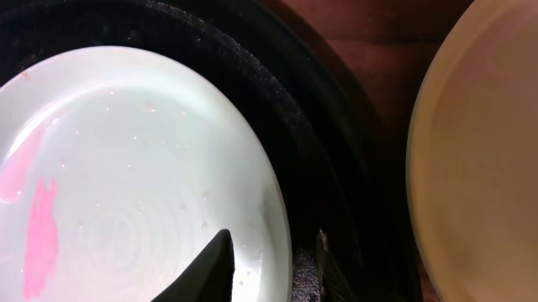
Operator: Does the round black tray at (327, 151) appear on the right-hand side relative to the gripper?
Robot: Yes.
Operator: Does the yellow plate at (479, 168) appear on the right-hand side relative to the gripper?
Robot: Yes.
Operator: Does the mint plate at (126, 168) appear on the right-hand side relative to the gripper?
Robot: No.
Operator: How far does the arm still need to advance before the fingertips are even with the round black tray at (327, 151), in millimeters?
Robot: Looks like 33mm.
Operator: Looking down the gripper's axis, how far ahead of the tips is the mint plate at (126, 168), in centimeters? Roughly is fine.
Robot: 5cm forward.
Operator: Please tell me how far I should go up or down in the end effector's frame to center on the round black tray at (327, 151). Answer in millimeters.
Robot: You'd move 22mm up.
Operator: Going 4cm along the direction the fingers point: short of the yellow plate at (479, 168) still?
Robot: No.
